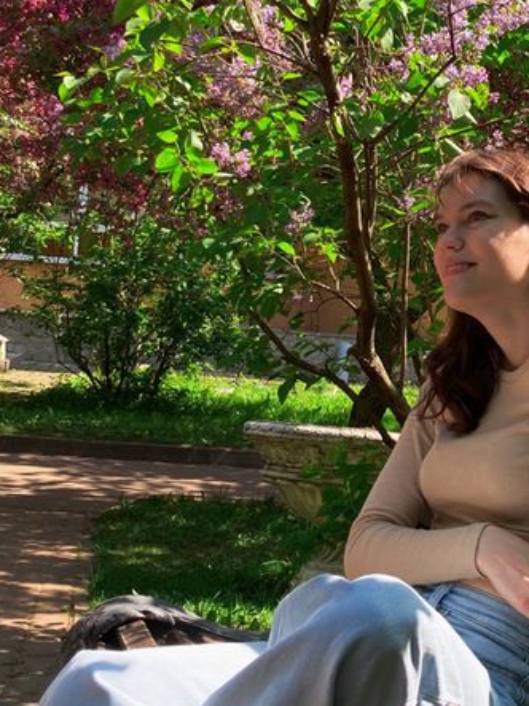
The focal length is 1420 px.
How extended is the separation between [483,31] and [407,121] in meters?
0.38

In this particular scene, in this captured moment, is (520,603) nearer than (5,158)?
Yes

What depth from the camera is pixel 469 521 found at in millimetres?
2770

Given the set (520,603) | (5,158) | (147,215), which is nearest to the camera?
(520,603)

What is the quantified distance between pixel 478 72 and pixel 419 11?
0.28 metres

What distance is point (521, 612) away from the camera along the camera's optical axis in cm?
246

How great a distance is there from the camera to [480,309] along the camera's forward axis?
2.80 metres

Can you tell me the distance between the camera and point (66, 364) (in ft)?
58.6

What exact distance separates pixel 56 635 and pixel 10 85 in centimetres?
809

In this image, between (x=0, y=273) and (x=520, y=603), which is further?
(x=0, y=273)

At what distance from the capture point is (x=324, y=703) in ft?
6.78

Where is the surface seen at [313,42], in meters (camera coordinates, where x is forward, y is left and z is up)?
(3.87, -0.13, 0.85)

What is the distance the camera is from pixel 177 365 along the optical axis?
54.1 feet

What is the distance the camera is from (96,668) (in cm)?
238

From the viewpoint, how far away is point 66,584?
7.30 meters

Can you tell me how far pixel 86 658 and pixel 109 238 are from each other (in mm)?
12947

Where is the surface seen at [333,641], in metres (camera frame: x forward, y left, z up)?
(2.07, -0.10, -0.41)

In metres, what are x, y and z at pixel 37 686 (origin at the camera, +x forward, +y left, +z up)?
(5.38, 0.81, -1.20)

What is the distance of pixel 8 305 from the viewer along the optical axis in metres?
22.8

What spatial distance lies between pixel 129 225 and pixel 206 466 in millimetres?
2344

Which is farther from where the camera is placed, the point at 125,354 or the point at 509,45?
the point at 125,354

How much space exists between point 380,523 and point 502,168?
2.44ft

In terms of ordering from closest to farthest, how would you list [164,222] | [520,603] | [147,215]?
1. [520,603]
2. [164,222]
3. [147,215]
